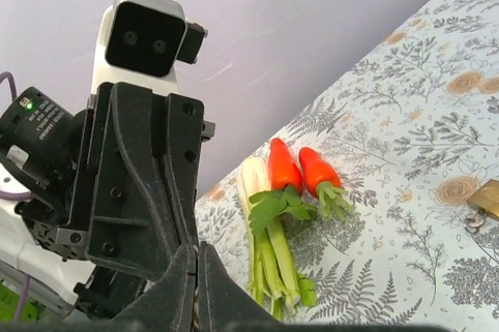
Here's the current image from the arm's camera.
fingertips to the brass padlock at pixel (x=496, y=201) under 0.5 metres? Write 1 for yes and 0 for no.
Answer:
1
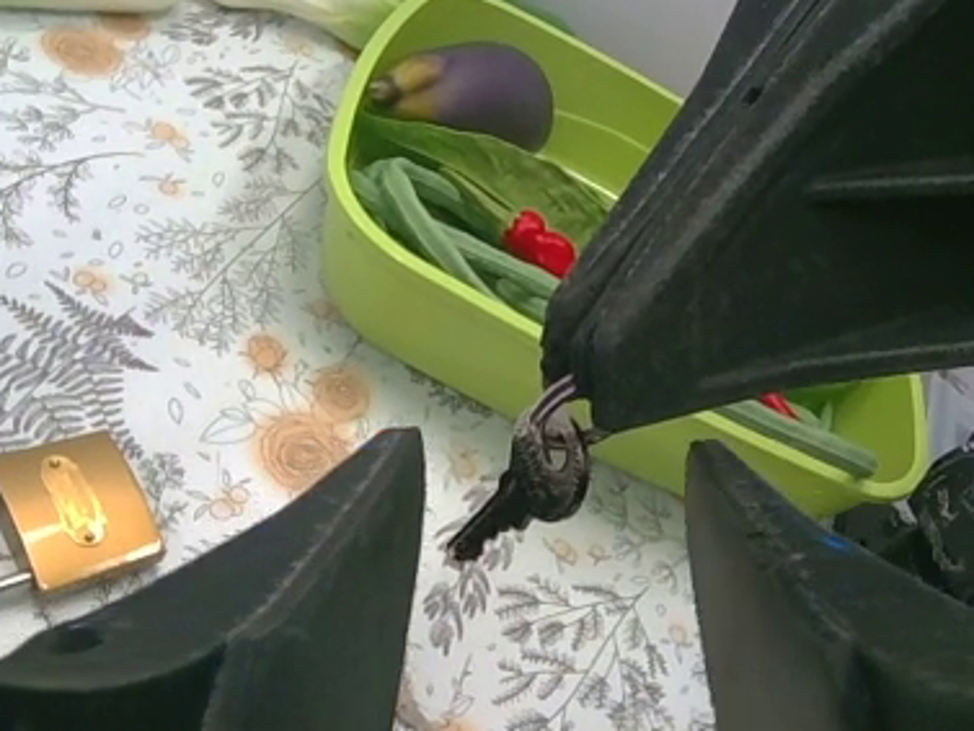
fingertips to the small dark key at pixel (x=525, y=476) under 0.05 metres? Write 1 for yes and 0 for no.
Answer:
1
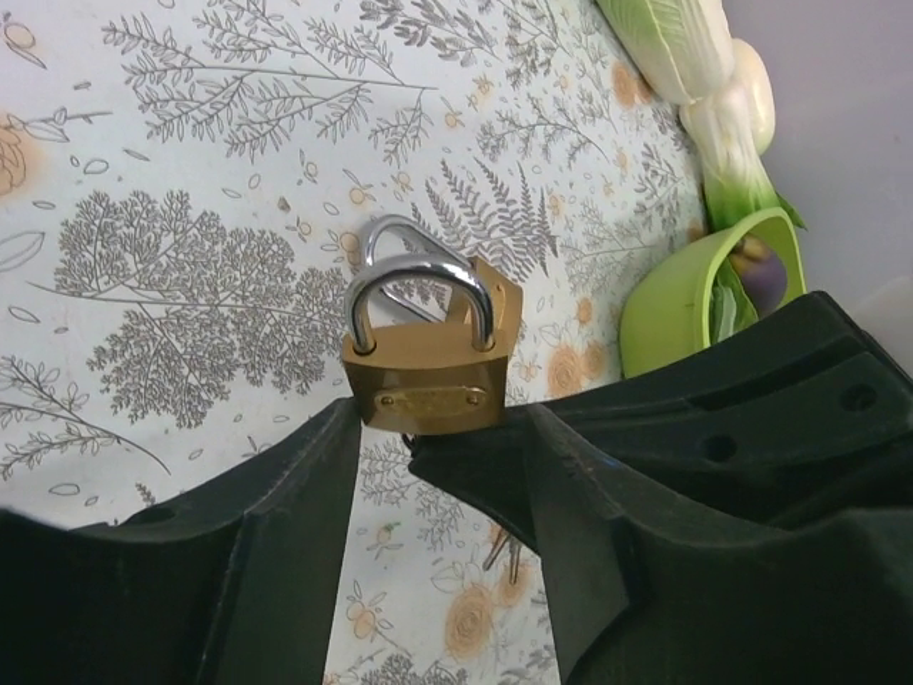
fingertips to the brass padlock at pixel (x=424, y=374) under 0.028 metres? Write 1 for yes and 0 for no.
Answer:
1
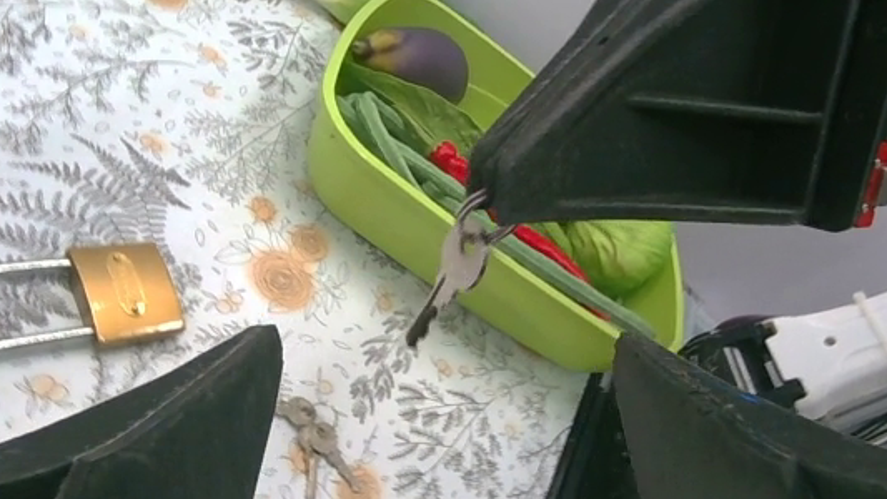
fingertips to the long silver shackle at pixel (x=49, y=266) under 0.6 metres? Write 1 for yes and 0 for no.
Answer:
1
